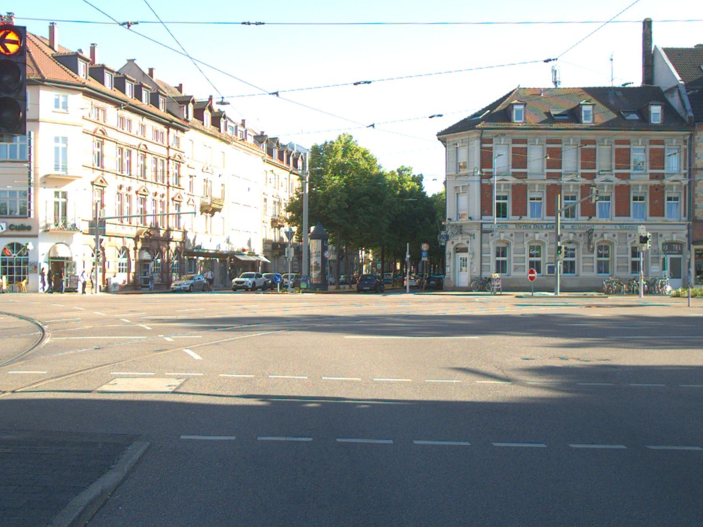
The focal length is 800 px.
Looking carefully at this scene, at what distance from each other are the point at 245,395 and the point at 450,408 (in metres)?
2.32

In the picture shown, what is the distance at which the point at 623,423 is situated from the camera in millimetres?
8158

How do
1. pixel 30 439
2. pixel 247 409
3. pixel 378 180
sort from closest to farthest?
pixel 30 439, pixel 247 409, pixel 378 180

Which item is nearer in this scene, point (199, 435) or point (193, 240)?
point (199, 435)

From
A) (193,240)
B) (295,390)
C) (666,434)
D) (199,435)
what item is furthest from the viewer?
(193,240)

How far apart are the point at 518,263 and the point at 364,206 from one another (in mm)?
16081

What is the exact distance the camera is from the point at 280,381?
10200 mm

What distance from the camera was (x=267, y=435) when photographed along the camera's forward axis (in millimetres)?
7170

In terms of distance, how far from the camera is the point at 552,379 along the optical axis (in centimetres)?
1134

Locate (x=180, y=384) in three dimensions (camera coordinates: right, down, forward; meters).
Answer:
(-2.04, 1.37, 9.47)

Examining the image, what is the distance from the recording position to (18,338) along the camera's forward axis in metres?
15.5

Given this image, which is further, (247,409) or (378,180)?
(378,180)

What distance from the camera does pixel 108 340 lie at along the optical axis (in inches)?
604

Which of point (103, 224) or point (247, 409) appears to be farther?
point (103, 224)

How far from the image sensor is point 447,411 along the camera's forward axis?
8.51 m

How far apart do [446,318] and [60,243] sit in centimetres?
4184

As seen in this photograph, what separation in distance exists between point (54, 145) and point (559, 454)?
55.8 m

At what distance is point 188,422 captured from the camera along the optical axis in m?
7.56

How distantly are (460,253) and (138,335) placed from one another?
149ft

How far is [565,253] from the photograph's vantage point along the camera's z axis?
61.4m

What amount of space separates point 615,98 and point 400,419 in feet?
196

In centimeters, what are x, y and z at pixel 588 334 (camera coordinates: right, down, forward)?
(533, 152, 1833)

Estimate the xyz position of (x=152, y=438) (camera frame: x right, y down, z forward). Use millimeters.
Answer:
(-1714, 1435, 6804)
